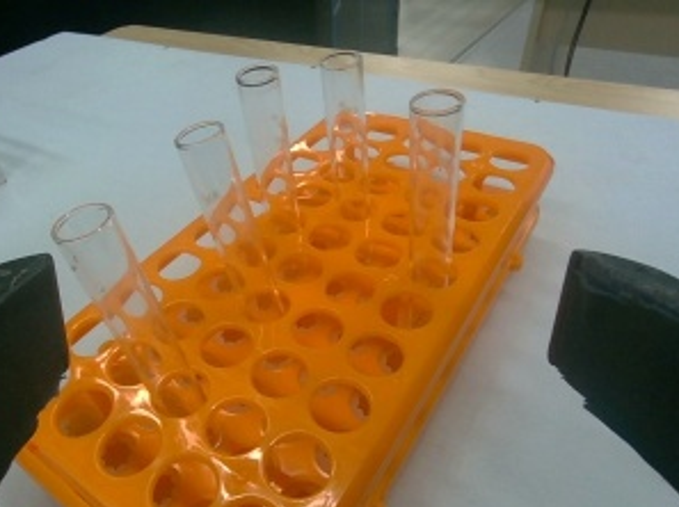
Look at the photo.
To grasp the test tube @ <435, 103>, what opening width is needed?
0.013 metres
What's the depth to the orange rack @ <264, 473>?
0.135 metres
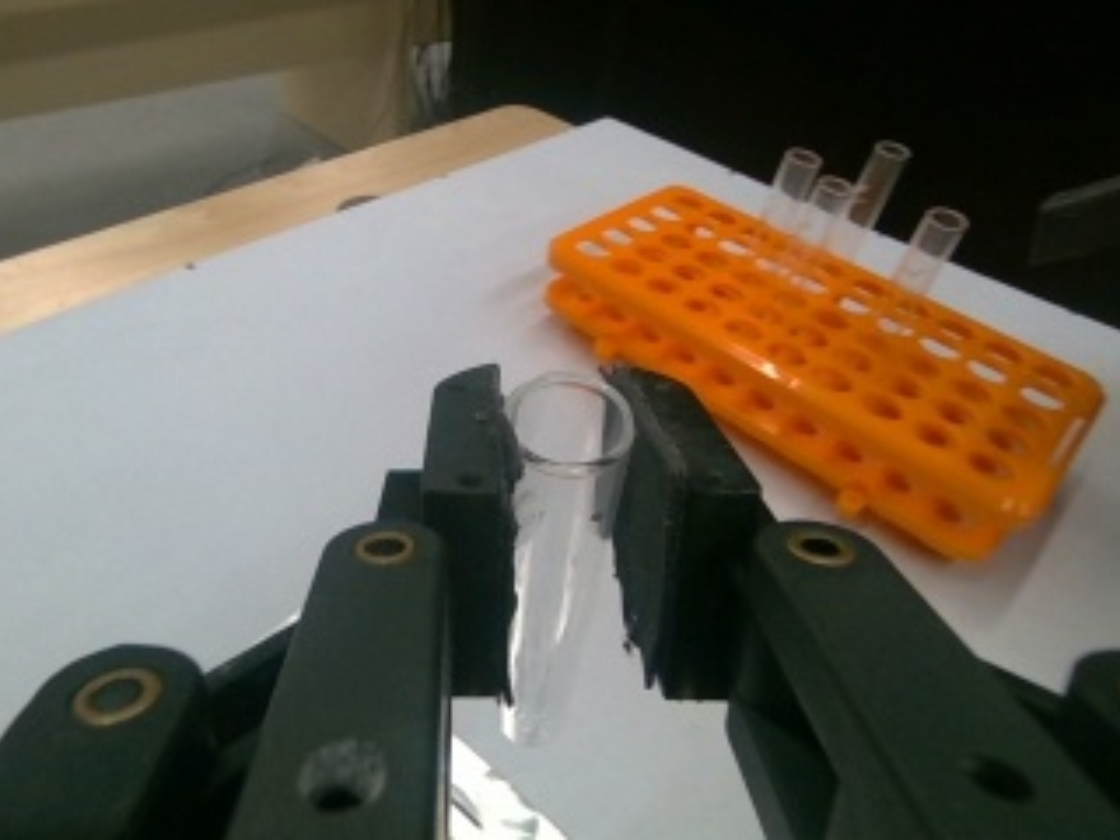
What's the depth to the orange rack @ <936, 418>?
0.313 metres
